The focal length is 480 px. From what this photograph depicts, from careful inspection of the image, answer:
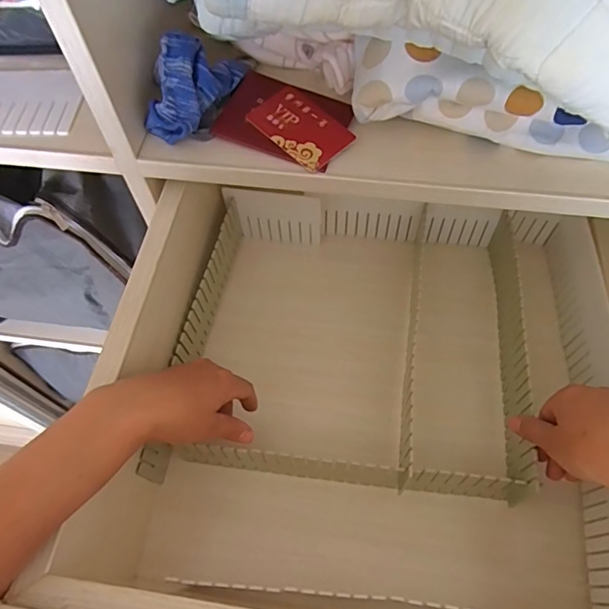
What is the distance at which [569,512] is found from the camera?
44.4cm

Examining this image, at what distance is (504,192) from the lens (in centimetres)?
38.5

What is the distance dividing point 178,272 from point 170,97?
0.153 m

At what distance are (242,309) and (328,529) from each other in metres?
0.263

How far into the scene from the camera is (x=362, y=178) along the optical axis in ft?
1.292

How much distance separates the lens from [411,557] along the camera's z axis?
1.643 feet

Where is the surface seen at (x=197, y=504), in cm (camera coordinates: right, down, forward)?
(-10.9, 20.3, 48.9)

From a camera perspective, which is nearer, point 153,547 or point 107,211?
point 153,547

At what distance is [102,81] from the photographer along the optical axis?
0.350 metres

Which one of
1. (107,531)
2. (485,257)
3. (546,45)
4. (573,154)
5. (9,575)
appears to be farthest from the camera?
(485,257)

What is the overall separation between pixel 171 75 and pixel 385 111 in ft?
0.579

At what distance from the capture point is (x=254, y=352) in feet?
1.815

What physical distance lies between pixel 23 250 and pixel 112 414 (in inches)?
15.73

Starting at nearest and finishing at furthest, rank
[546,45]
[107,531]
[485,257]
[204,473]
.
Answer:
[546,45]
[107,531]
[204,473]
[485,257]

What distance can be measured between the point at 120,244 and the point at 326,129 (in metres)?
0.260

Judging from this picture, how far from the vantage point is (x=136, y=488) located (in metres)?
0.457

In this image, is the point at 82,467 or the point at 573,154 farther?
the point at 573,154

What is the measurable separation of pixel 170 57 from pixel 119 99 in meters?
0.055

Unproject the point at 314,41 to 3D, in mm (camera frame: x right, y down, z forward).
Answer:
(9, -240, 437)

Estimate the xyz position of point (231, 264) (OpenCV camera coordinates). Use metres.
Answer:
(-0.090, -0.049, 0.591)

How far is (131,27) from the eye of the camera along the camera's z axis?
37.9 cm

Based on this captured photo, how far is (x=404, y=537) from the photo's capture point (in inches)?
20.02
